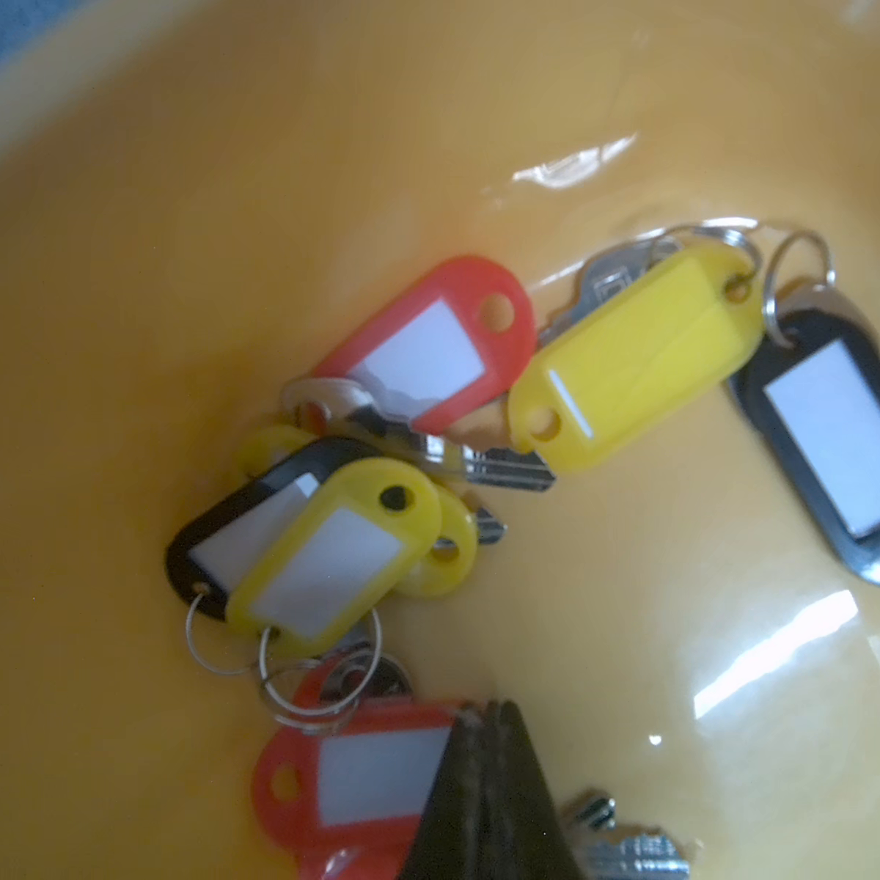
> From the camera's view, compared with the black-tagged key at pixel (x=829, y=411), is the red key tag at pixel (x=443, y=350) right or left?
left
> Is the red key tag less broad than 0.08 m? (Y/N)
Y
